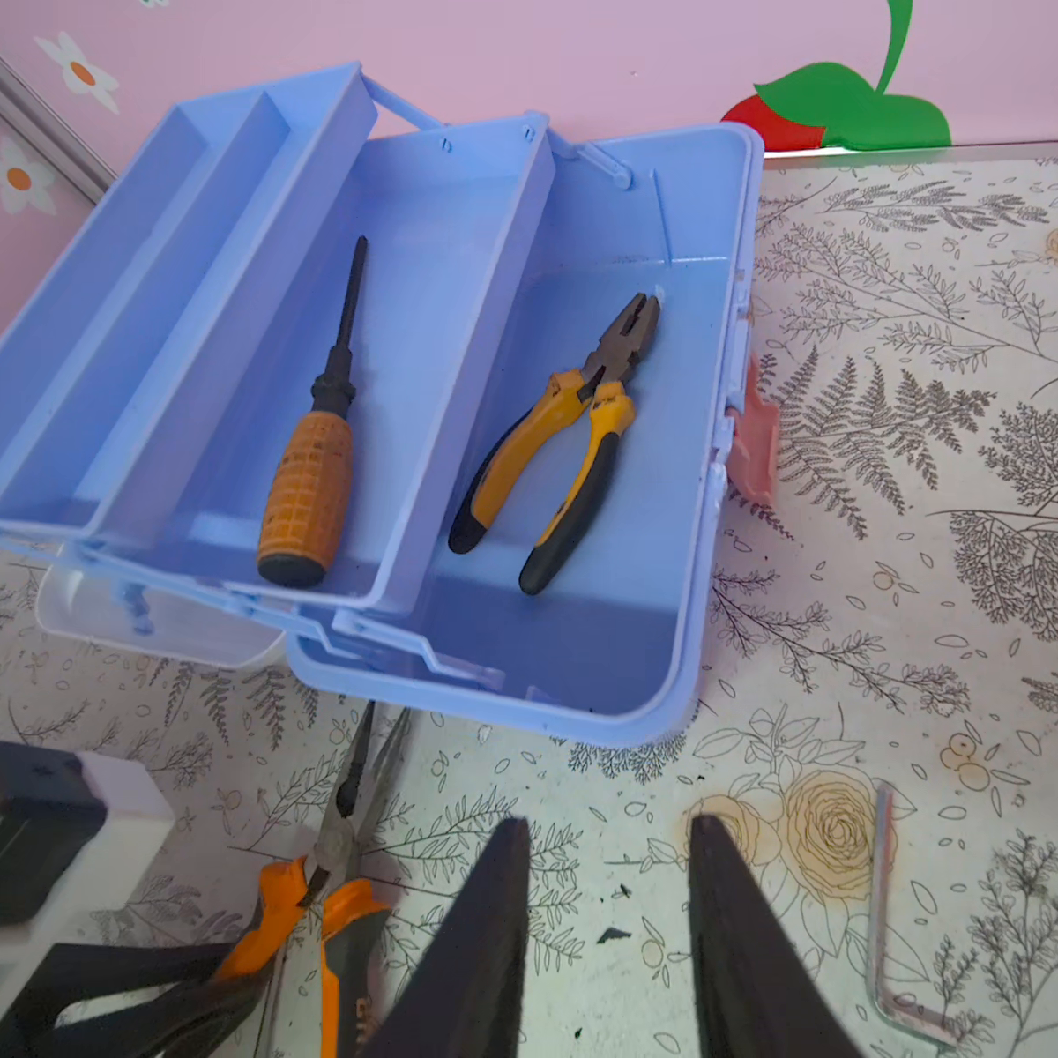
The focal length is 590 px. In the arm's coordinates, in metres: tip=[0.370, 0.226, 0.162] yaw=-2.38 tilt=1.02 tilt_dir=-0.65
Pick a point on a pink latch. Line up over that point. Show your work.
Pink latch: at (756, 438)
Where the gripper would land: (702, 873)
Error right in the image ≈ 0.041 m
Error up in the image ≈ 0.162 m
Image right, in the arm's axes = (cos(yaw), sin(yaw)) = (cos(-2.38), sin(-2.38)) = (-0.724, -0.690)
Image up, in the arm's axes = (-sin(yaw), cos(yaw)) = (0.690, -0.724)
Move = error right × image right + error up × image up = 0.041 × (-0.724, -0.690) + 0.162 × (0.690, -0.724) = (0.082, -0.146) m
Target = tip + move = (0.370, 0.226) + (0.082, -0.146) = (0.452, 0.080) m
Distance to move = √(0.082² + (-0.146)²) = 0.167 m
Lined up before the move (within 0.02 m)? 0.167 ≥ 0.02, so no
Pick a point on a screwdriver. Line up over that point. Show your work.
Screwdriver: at (310, 478)
Where the gripper would land: (702, 873)
Error right in the image ≈ -0.119 m
Error up in the image ≈ 0.116 m
Image right, in the arm's axes = (cos(yaw), sin(yaw)) = (cos(-2.38), sin(-2.38)) = (-0.724, -0.690)
Image up, in the arm's axes = (-sin(yaw), cos(yaw)) = (0.690, -0.724)
Move = error right × image right + error up × image up = -0.119 × (-0.724, -0.690) + 0.116 × (0.690, -0.724) = (0.166, -0.002) m
Target = tip + move = (0.370, 0.226) + (0.166, -0.002) = (0.536, 0.224) m
Distance to move = √(0.166² + (-0.002)²) = 0.166 m
Lined up before the move (within 0.02 m)? 0.166 ≥ 0.02, so no
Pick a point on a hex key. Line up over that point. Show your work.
Hex key: at (883, 914)
Where the gripper would land: (702, 873)
Error right in the image ≈ 0.059 m
Error up in the image ≈ -0.012 m
Image right, in the arm's axes = (cos(yaw), sin(yaw)) = (cos(-2.38), sin(-2.38)) = (-0.724, -0.690)
Image up, in the arm's axes = (-sin(yaw), cos(yaw)) = (0.690, -0.724)
Move = error right × image right + error up × image up = 0.059 × (-0.724, -0.690) + (-0.012) × (0.690, -0.724) = (-0.051, -0.032) m
Target = tip + move = (0.370, 0.226) + (-0.051, -0.032) = (0.319, 0.194) m
Distance to move = √((-0.051)² + (-0.032)²) = 0.060 m
Lined up before the move (within 0.02 m)? 0.060 ≥ 0.02, so no
